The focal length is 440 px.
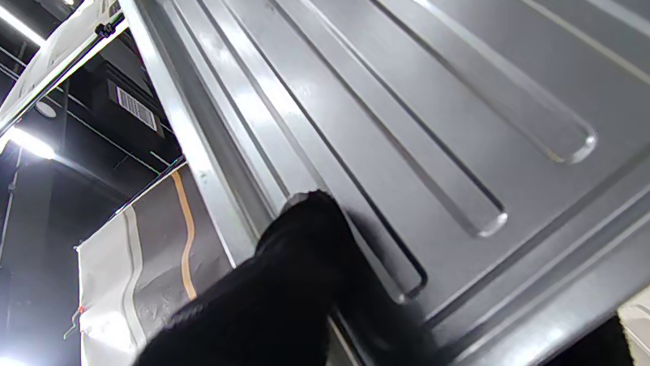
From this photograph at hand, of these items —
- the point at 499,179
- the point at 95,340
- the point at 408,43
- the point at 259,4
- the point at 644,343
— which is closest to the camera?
the point at 499,179

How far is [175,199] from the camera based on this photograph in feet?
4.024

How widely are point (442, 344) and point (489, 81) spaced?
73 mm

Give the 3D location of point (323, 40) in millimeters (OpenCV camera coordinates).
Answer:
(0, -51, 168)

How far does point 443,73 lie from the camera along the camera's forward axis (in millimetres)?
133

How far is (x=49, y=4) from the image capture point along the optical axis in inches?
157.57

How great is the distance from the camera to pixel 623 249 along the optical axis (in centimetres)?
8.6

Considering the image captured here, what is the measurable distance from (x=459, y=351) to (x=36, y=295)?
336.1cm

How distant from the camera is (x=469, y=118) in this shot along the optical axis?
12.2cm

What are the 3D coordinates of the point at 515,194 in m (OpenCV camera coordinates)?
(0.048, 0.003, 0.107)

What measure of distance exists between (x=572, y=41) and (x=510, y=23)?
0.019m

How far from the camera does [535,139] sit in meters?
0.109

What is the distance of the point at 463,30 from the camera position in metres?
0.134

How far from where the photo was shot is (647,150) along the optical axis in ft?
0.303

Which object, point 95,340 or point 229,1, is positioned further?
point 95,340

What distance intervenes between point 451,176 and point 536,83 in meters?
0.033

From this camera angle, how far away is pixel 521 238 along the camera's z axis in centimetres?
10.1

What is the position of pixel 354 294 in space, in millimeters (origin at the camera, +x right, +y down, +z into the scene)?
(8, 30, 118)

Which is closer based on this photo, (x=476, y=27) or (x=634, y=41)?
(x=634, y=41)

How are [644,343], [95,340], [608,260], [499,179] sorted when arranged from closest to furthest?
[608,260]
[499,179]
[644,343]
[95,340]

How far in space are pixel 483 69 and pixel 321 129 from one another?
0.055m

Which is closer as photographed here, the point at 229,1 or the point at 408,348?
the point at 408,348

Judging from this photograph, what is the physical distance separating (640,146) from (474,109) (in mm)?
43
